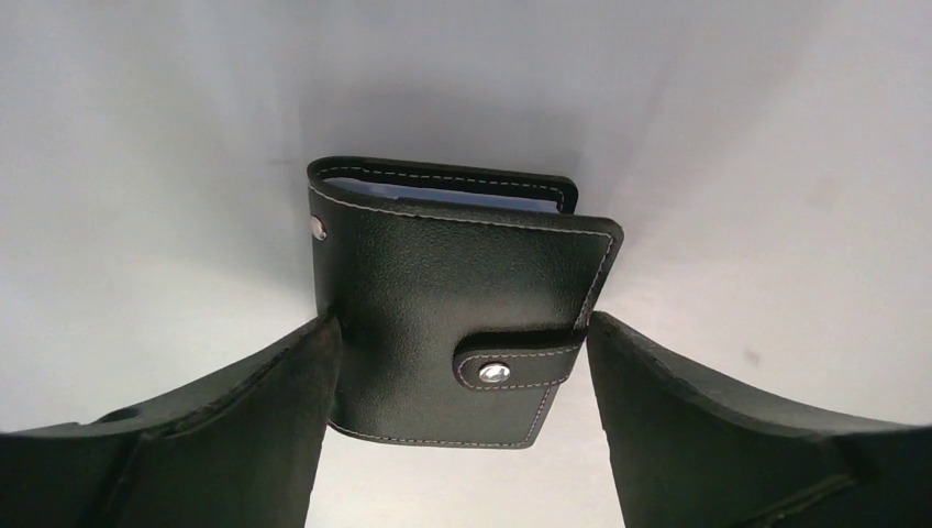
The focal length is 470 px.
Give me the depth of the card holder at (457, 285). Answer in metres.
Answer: Roughly 0.130 metres.
